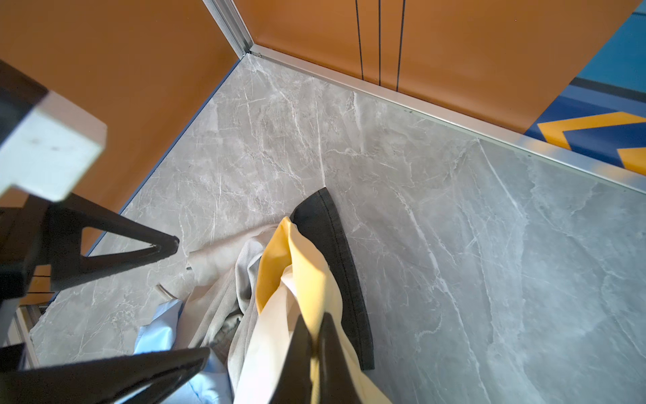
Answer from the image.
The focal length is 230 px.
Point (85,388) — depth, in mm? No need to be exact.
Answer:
Approx. 83 millimetres.
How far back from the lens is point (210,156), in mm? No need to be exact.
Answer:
Approx. 462 millimetres.
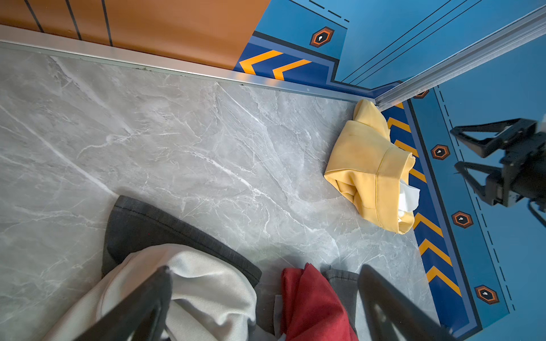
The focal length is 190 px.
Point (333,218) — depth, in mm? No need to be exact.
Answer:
Approx. 437 millimetres.
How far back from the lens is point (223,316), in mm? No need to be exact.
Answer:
Approx. 197 millimetres.
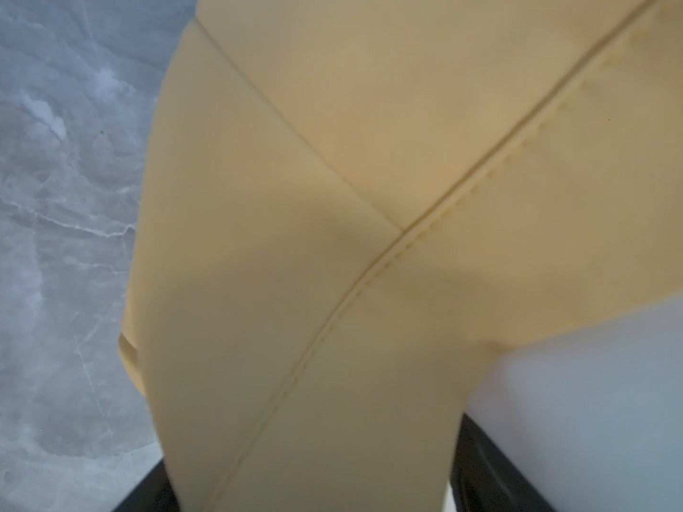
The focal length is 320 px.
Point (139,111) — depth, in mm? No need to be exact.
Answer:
Approx. 135 millimetres.
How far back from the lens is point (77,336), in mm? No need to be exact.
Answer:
Approx. 148 millimetres.
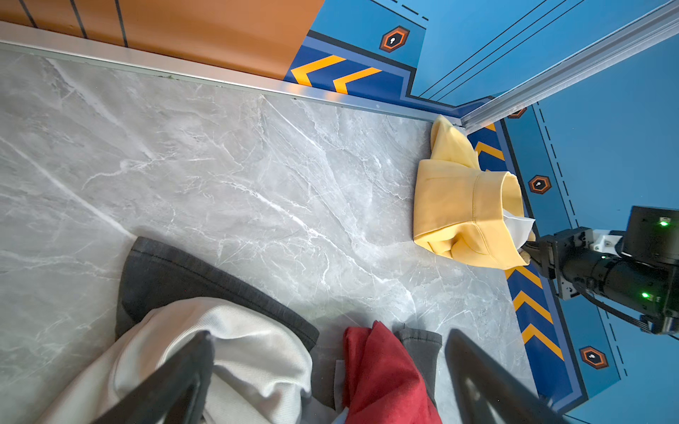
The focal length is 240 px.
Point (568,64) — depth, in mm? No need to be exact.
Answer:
Approx. 527 millimetres.
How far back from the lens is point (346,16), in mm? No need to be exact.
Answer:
Approx. 314 millimetres.
